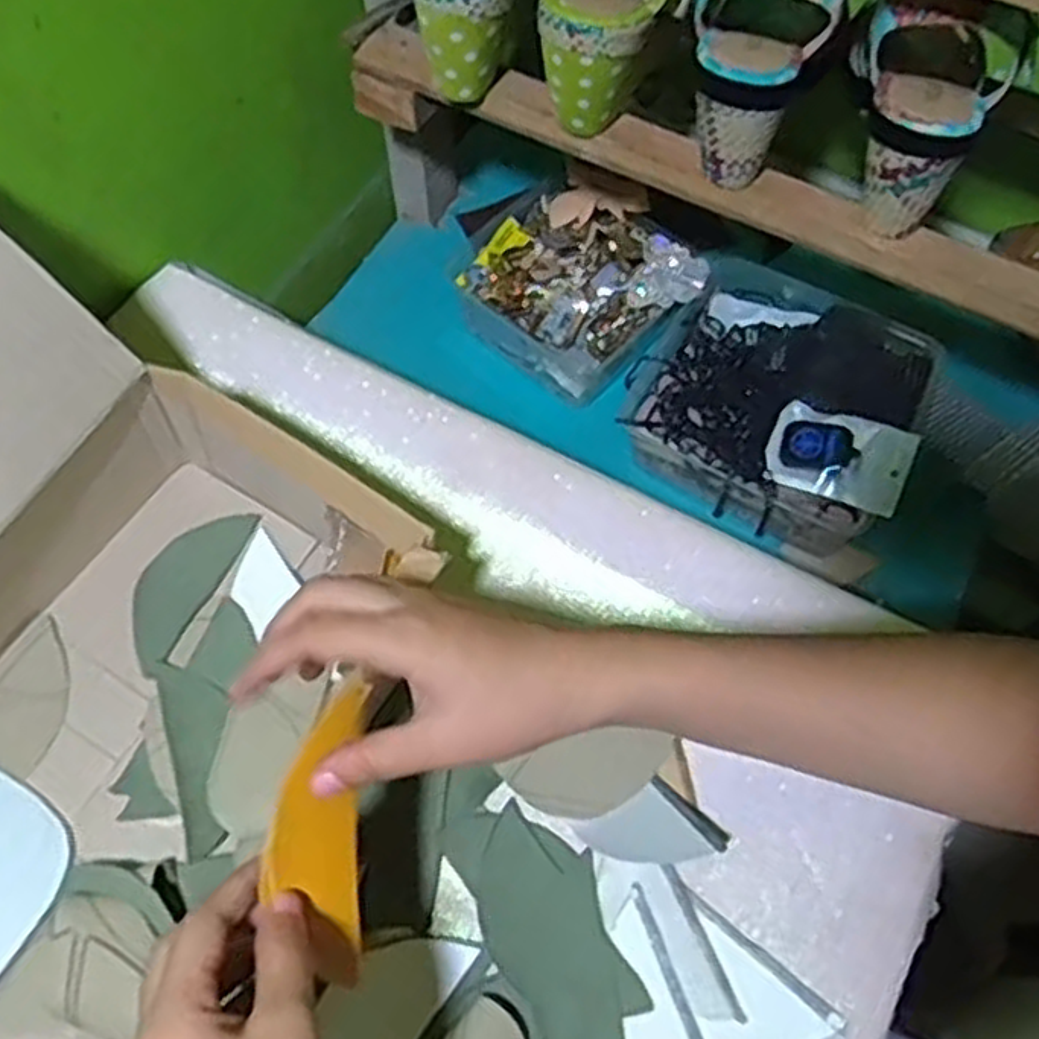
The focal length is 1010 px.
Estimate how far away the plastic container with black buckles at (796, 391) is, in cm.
78.0
